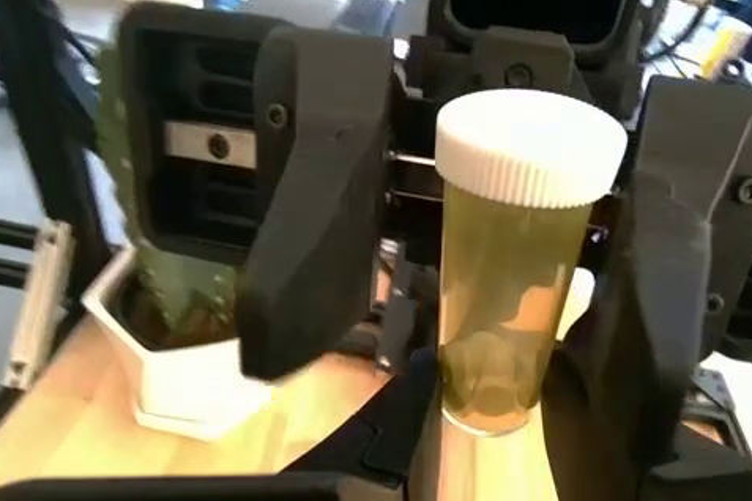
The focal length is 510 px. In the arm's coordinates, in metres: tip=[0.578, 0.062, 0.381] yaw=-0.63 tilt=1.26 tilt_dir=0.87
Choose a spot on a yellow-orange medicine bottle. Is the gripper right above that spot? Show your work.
Yellow-orange medicine bottle: at (514, 281)
Spot straight below the gripper: (493, 367)
Error right in the picture ≈ -0.008 m, ignoring height (the point only appears right of the landing spot because of the viewpoint)
Error up in the picture ≈ -0.011 m, ignoring height (the point only appears above the landing spot because of the viewpoint)
Picture right, in the arm's axes = (cos(yaw), sin(yaw)) = (cos(-0.63), sin(-0.63)) = (0.808, -0.589)
Picture up, in the arm's axes = (-sin(yaw), cos(yaw)) = (0.589, 0.808)
Move = error right × picture right + error up × picture up = -0.008 × (0.808, -0.589) + (-0.011) × (0.589, 0.808) = (-0.013, -0.004) m
Goal = tip + move = (0.578, 0.062) + (-0.013, -0.004) = (0.565, 0.058) m
Length of the move = √((-0.013)² + (-0.004)²) = 0.014 m
Lined up (within 0.02 m)? 0.014 < 0.02, so yes
